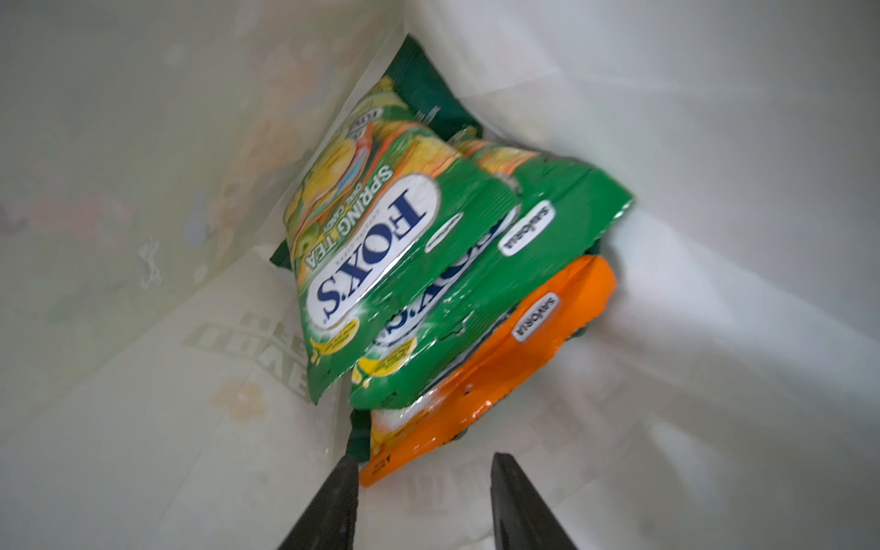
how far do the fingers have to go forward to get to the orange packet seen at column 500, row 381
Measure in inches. Roughly 1.9 in.
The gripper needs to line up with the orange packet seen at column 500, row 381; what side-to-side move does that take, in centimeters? Probably 3.7 cm to the right.
